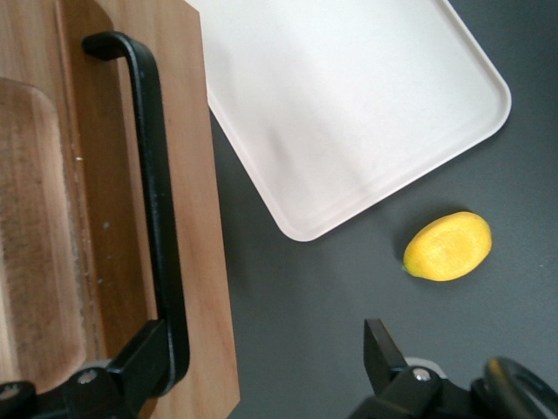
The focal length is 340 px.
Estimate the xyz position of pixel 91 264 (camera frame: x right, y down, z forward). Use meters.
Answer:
(-0.079, 0.023, 0.138)

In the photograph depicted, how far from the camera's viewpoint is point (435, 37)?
326 millimetres

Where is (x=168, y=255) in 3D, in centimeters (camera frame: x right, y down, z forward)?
(-5.0, 2.0, 14.7)

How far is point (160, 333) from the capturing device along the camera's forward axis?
5.26 inches

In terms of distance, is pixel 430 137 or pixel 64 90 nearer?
pixel 64 90

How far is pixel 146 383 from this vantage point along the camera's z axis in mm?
119

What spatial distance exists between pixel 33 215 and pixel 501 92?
370 millimetres

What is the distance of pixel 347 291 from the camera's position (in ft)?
1.266

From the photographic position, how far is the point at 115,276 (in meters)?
0.149

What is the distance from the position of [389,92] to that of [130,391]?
340 mm

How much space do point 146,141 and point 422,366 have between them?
131 millimetres

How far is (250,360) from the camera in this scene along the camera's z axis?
444 mm

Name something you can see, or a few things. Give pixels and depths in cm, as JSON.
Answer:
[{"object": "yellow lemon", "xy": [447, 246], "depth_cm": 30.5}]

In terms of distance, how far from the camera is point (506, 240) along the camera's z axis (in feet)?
1.059

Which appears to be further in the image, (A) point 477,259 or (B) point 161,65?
(A) point 477,259

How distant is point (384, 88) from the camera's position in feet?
1.141

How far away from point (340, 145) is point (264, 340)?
0.861ft

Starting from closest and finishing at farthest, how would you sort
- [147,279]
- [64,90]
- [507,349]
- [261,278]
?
1. [64,90]
2. [147,279]
3. [507,349]
4. [261,278]
